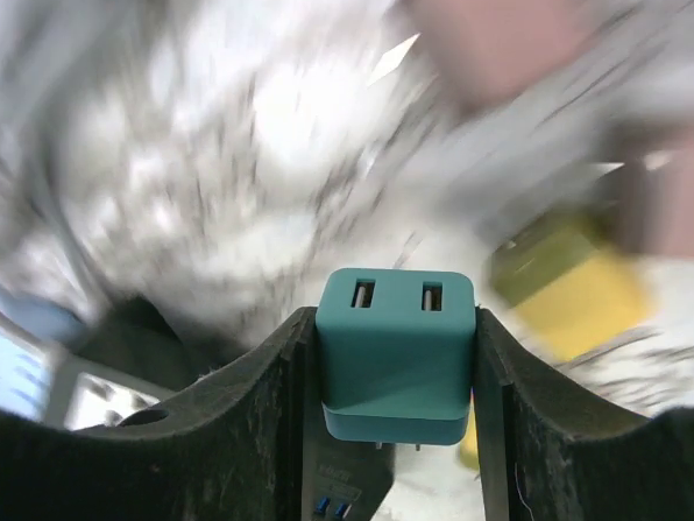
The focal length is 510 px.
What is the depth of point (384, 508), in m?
0.298
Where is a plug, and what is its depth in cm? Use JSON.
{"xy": [394, 319], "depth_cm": 12.6}
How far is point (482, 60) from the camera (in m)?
0.142
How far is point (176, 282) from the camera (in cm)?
25.4
